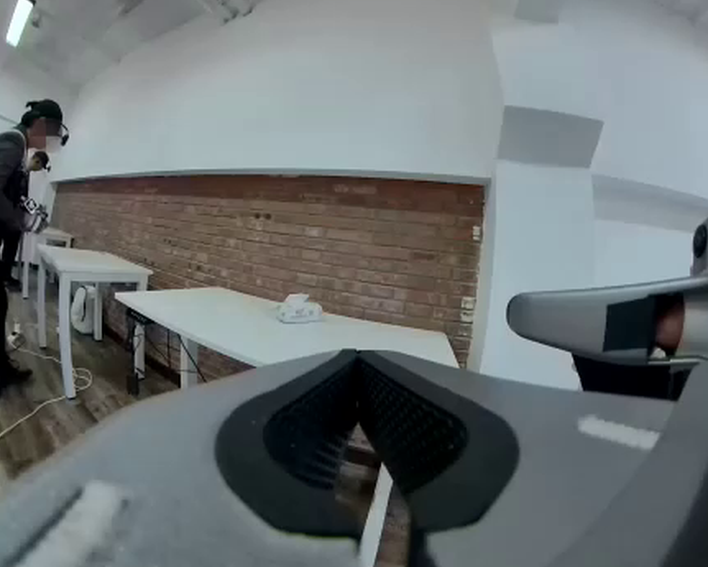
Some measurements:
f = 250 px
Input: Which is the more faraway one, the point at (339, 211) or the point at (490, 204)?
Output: The point at (339, 211)
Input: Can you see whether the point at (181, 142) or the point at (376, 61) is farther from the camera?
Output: The point at (181, 142)
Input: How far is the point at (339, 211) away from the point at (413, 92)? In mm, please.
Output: 638 mm
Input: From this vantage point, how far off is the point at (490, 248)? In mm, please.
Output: 844 mm
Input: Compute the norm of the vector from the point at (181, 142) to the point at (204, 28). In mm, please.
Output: 1155 mm
